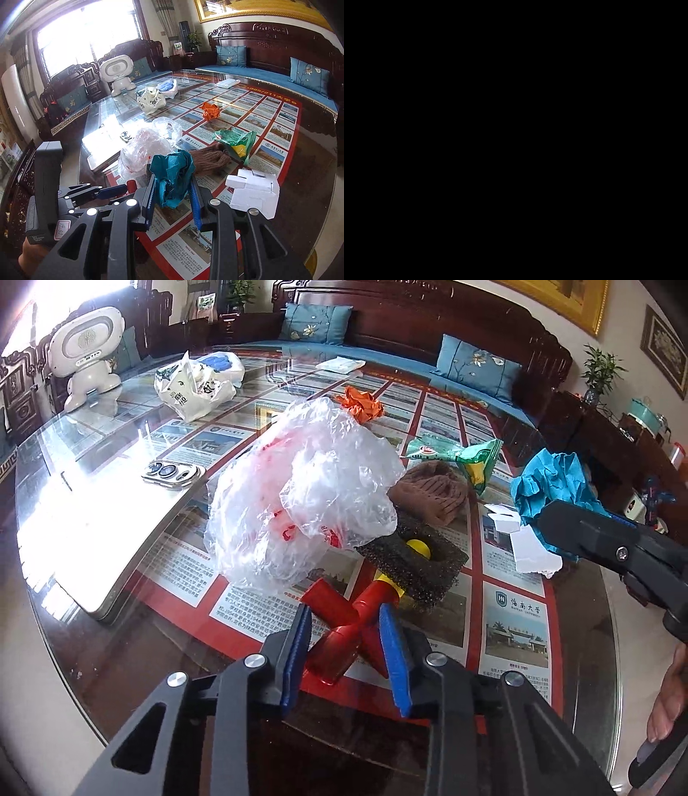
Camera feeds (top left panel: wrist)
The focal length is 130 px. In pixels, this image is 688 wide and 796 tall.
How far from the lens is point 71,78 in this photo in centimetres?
140.1

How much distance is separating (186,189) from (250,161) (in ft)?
0.593

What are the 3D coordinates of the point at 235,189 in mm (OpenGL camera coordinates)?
(94, -66, -170)

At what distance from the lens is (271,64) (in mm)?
1017

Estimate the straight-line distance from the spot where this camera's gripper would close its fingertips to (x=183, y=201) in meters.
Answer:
0.090

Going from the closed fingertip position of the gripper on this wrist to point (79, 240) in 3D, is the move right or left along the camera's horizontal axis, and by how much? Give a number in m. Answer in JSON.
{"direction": "left", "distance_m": 0.052}

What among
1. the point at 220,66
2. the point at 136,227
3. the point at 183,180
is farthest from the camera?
the point at 220,66

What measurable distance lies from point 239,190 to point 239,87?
21.98 inches

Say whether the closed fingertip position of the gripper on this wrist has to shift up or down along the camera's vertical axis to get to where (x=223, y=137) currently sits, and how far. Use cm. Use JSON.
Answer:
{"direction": "up", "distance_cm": 5.1}

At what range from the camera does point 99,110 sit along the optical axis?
742 mm

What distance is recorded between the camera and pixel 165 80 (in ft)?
3.032

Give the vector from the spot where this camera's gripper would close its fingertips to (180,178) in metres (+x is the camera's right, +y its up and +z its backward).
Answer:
(0.007, 0.007, 0.015)

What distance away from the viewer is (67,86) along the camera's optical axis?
1.425 meters

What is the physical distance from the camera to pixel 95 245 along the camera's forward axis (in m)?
0.044

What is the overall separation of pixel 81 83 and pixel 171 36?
70.03 inches

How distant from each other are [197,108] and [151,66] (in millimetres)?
1933

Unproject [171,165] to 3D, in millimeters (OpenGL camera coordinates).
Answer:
(0, -19, -118)

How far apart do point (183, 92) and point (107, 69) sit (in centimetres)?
62.5

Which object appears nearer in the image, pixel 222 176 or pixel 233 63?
pixel 222 176

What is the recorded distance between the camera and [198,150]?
264 millimetres

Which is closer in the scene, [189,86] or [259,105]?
[259,105]

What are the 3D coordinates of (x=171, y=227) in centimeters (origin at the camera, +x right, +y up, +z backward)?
(0.1, -12.2, -16.9)

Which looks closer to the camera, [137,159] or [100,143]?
[137,159]

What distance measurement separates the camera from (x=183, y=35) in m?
1.691

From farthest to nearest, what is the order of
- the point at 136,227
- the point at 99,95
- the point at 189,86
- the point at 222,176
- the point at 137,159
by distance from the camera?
1. the point at 99,95
2. the point at 189,86
3. the point at 222,176
4. the point at 137,159
5. the point at 136,227

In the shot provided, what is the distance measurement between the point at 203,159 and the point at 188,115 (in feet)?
0.700

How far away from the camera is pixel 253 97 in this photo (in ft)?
1.411
